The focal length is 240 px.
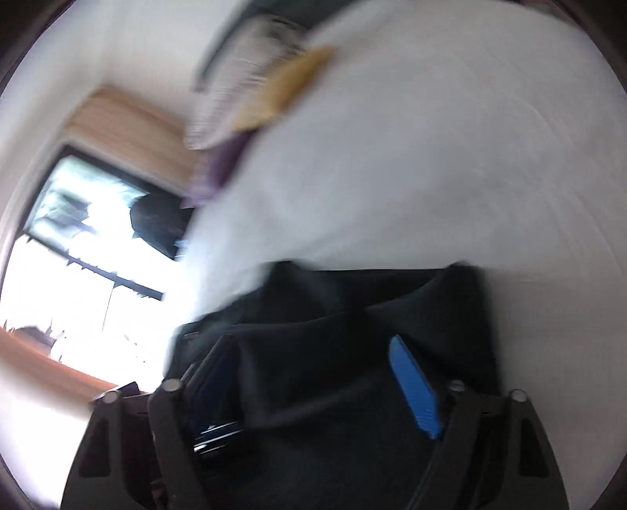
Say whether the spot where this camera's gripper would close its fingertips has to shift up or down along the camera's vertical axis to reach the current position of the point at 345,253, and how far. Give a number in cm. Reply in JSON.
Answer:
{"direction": "up", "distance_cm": 5.6}

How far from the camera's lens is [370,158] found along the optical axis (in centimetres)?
27.4

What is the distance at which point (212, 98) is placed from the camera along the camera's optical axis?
4.063 ft

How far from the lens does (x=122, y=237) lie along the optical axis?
2229 mm

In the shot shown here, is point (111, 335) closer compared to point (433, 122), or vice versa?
point (433, 122)

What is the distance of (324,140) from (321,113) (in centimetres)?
16.4

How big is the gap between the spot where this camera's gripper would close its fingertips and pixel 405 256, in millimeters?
105

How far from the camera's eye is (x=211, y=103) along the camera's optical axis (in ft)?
4.176

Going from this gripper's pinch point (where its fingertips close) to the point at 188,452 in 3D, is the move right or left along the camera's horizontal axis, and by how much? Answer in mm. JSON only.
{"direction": "left", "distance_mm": 34}

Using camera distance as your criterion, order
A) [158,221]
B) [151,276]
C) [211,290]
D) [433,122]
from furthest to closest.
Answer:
[151,276]
[158,221]
[211,290]
[433,122]

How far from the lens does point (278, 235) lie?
37.8 centimetres

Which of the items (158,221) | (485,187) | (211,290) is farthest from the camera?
(158,221)

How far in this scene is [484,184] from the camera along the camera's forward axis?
0.144 meters

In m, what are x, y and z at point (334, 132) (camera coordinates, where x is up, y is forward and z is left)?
(0.259, 0.390, -0.040)

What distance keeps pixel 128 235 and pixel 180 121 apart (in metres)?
1.534

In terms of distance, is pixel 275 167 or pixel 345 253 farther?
pixel 275 167

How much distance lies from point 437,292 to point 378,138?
0.245m

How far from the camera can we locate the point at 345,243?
24.9 cm

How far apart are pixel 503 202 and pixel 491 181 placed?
0.023m

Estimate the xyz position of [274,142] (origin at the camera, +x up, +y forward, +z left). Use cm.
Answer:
(41.7, 68.9, 12.3)

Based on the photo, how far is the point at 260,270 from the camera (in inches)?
15.00

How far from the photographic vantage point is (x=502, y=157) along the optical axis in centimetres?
13.3

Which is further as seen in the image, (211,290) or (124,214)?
(124,214)

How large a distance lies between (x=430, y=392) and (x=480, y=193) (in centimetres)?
15.8

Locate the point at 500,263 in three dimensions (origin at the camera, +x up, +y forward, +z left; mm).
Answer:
(6, 122, -121)

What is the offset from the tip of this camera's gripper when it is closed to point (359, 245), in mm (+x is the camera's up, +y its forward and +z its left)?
(63, 102, -44)

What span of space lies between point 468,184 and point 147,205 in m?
2.322
